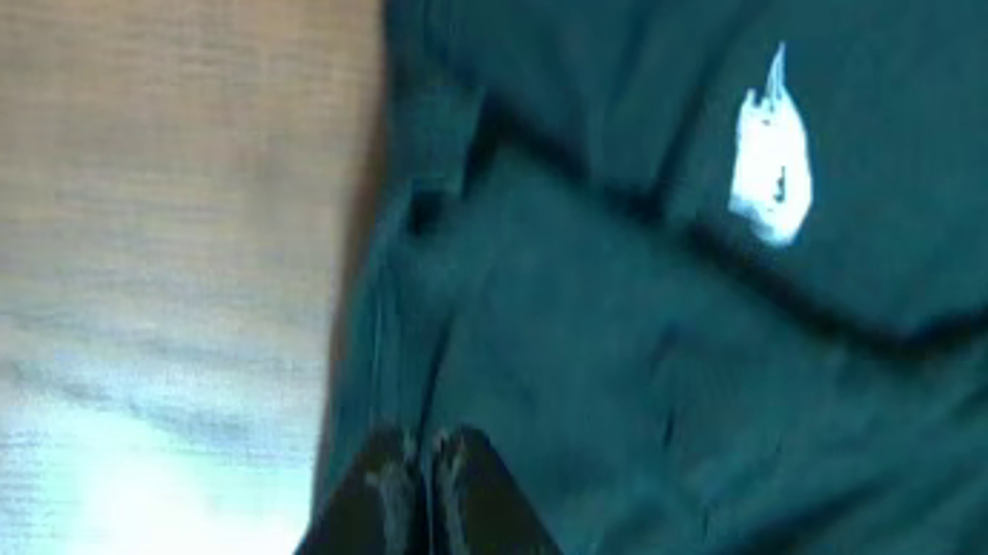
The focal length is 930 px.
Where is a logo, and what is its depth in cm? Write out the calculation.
Pixel: (774, 184)
Edges: (771, 64), (771, 244)
Size in the image = 244 - 64 = 180 px
Real size ~ 5.3 cm
Distance = focal length * real size / size in the image = 930 * 5.3 / 180 = 27.4 cm
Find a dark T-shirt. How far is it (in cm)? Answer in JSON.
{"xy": [851, 267], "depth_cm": 27.7}
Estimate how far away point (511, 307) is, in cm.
25.7
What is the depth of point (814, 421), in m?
0.27
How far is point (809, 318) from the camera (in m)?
0.27
